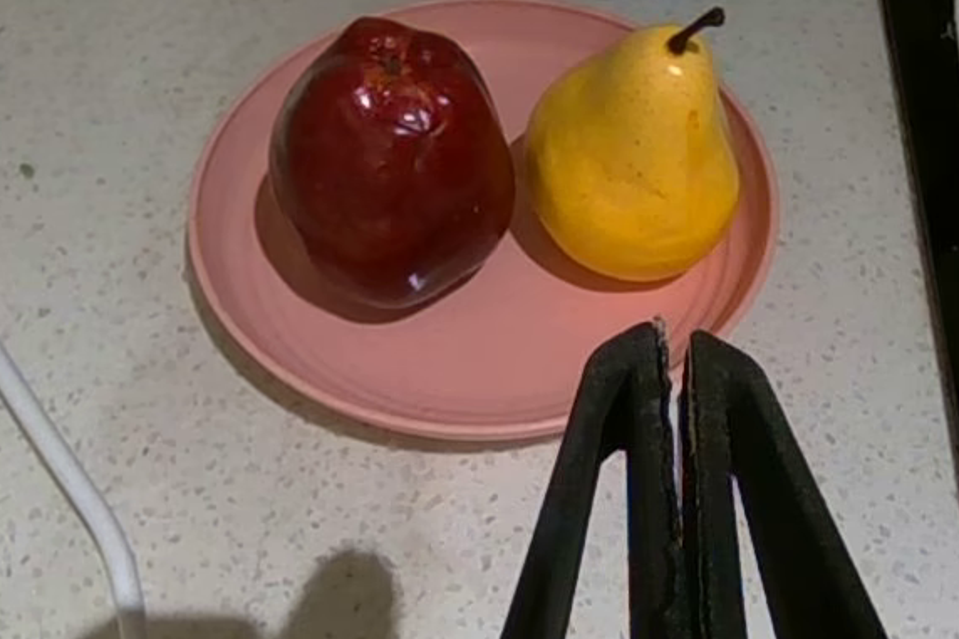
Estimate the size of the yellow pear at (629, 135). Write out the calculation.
Actual size: about 7.2 cm
Endpoints: (620, 41), (643, 280)
Size in pixels = sqrt((643 - 620)^2 + (280 - 41)^2) = 240 px
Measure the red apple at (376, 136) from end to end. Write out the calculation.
Actual size: about 7.3 cm
Endpoints: (325, 51), (463, 279)
Size in pixels = sqrt((463 - 325)^2 + (279 - 51)^2) = 267 px
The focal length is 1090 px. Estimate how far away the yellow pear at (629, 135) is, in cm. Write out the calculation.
Depth = focal length * actual size / size in pixels = 1090 * 7.2 / 240 = 32.7 cm
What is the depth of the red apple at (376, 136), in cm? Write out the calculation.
Depth = focal length * actual size / size in pixels = 1090 * 7.3 / 267 = 29.8 cm
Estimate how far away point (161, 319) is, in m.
0.342
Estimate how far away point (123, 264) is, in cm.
35.4
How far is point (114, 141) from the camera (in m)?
0.382
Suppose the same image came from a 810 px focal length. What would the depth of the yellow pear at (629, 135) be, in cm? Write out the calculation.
Depth = focal length * actual size / size in pixels = 810 * 7.2 / 240 = 24.3 cm
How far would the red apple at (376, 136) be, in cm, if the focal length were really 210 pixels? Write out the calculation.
Depth = focal length * actual size / size in pixels = 210 * 7.3 / 267 = 5.7 cm
